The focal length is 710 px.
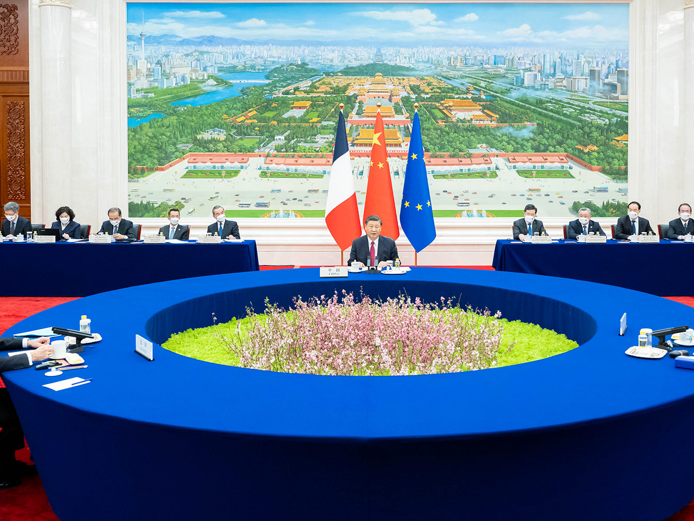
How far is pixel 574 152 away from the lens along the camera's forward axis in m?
11.2

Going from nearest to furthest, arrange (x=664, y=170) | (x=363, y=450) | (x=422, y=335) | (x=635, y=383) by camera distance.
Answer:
(x=363, y=450) < (x=635, y=383) < (x=422, y=335) < (x=664, y=170)

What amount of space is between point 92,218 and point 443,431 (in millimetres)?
9557

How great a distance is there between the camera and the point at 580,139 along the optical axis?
36.7ft

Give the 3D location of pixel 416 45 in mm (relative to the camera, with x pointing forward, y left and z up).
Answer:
(11210, -1096, 3362)

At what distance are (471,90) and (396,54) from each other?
131 centimetres

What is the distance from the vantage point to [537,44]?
1112 centimetres

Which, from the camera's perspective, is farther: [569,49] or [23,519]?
[569,49]

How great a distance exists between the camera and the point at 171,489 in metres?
2.39

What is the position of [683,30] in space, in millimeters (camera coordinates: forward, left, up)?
(10507, -4955, 3389)

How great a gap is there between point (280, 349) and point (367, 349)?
556 millimetres

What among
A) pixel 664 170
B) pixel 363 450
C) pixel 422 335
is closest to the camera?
pixel 363 450

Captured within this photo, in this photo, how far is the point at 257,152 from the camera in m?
11.4

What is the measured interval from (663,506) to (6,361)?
2.71 meters

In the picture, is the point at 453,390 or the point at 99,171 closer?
the point at 453,390

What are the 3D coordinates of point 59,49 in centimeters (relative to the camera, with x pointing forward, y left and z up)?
(1048, 419, 307)

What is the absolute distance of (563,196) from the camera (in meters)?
11.2

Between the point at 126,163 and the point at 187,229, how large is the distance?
2.89 metres

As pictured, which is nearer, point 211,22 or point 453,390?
point 453,390

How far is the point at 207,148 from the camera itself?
37.2ft

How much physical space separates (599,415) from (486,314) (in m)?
2.92

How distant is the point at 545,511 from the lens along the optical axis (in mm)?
2375

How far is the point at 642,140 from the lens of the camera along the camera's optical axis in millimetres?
10896
